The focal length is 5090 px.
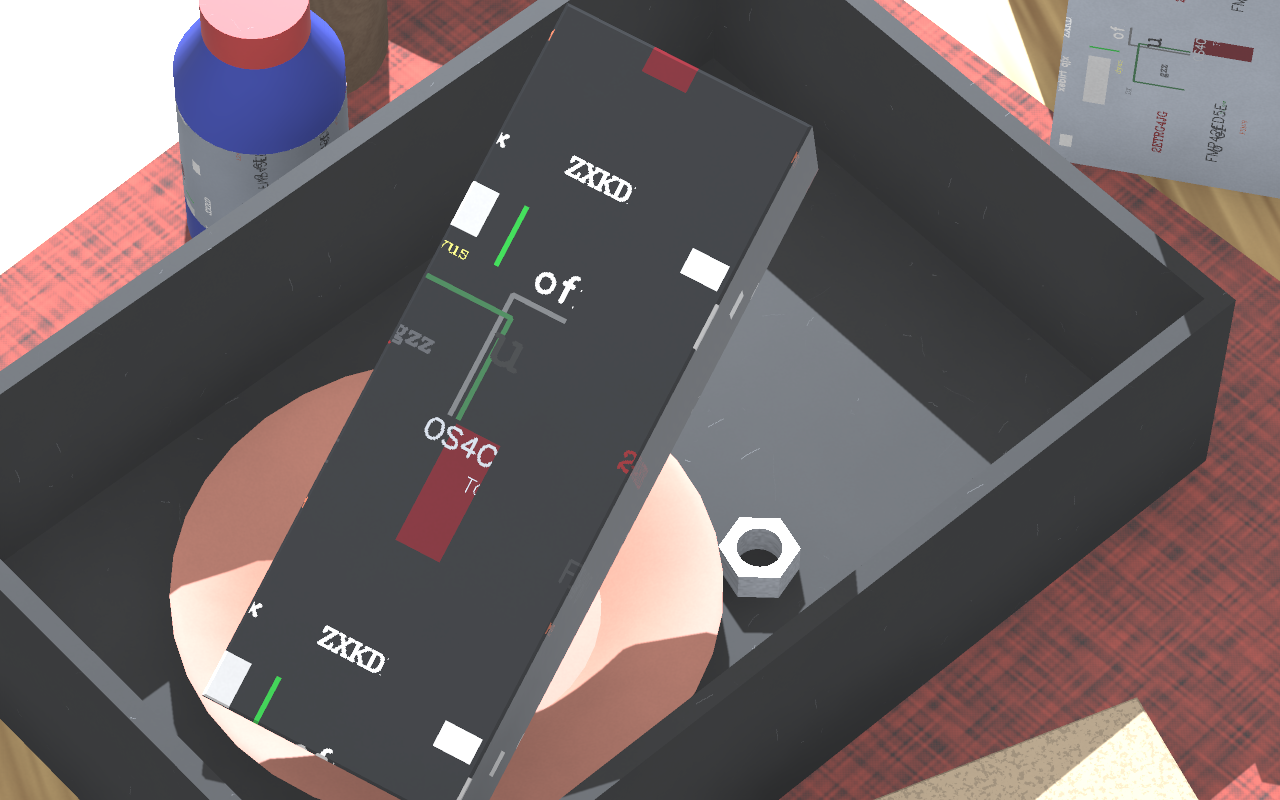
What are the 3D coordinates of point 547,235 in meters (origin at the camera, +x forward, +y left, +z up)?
(1.266, 0.023, 0.041)

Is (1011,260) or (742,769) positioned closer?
(742,769)

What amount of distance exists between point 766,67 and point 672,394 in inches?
8.87

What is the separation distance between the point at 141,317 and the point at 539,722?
151 millimetres

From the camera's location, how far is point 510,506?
1259 millimetres

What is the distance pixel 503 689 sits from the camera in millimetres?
1254

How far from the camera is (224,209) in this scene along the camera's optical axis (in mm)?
1418

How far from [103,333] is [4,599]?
87 millimetres

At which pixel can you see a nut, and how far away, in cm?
(763,539), 138.3 cm

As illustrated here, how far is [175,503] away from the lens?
1393 mm

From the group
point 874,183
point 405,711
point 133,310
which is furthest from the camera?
point 874,183

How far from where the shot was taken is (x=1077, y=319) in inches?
55.42

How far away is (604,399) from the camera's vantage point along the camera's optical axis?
1261mm

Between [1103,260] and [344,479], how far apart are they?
23.7cm

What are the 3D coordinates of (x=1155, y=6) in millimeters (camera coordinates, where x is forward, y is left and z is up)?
(1405, -142, 109)

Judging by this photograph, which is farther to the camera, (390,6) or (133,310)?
(390,6)

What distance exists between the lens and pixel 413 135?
1.391 meters

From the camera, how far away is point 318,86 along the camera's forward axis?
4.556 feet
